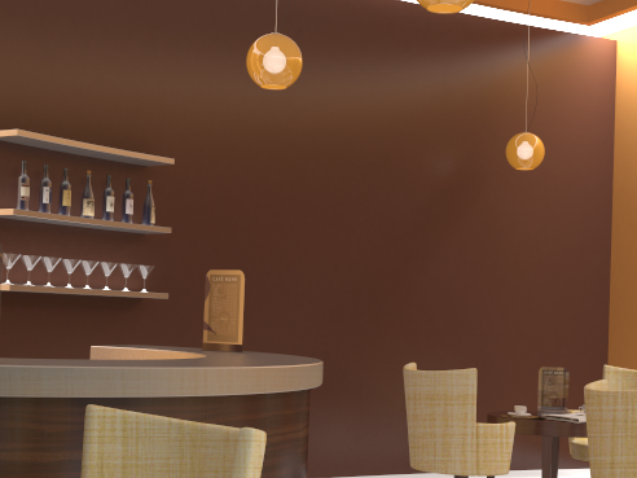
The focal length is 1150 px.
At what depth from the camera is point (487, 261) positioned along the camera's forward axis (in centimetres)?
936

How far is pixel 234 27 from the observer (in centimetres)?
813

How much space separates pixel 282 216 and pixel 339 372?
49.7 inches

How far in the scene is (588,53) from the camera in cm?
989

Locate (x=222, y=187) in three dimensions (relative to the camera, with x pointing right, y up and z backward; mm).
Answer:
(-672, 360, -8026)

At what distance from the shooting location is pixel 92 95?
7.25 m

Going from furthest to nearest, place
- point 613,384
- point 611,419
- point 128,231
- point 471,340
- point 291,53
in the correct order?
1. point 471,340
2. point 613,384
3. point 128,231
4. point 291,53
5. point 611,419

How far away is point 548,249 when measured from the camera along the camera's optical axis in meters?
9.63

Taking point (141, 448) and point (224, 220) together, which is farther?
point (224, 220)

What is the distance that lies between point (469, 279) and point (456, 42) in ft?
6.28

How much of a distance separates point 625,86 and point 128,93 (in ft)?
15.0

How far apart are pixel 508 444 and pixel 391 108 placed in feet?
9.80

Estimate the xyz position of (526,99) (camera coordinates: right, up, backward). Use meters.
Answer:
(1.73, 1.16, -9.60)

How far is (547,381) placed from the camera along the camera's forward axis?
7847 mm

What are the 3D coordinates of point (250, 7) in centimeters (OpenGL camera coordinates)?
(-48, 165, -824)

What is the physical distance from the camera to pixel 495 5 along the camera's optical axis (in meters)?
9.30

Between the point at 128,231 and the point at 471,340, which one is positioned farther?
the point at 471,340

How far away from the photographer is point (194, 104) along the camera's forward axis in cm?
788

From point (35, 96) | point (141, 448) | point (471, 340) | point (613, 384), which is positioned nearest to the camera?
point (141, 448)

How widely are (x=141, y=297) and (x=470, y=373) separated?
6.90 ft

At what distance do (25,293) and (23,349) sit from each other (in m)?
0.33

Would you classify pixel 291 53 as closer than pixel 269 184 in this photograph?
Yes

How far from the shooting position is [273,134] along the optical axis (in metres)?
8.33
